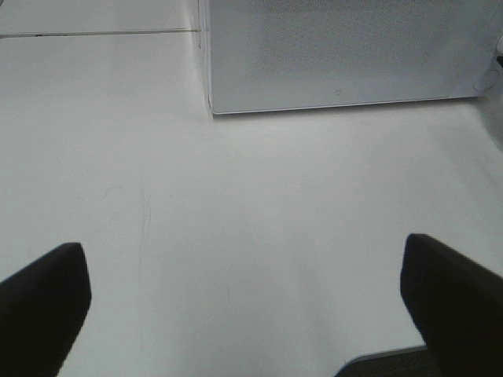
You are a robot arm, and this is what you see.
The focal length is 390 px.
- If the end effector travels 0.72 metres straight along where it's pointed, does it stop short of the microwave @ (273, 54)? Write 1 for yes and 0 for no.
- 0
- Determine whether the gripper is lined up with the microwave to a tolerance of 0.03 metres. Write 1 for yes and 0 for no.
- 0
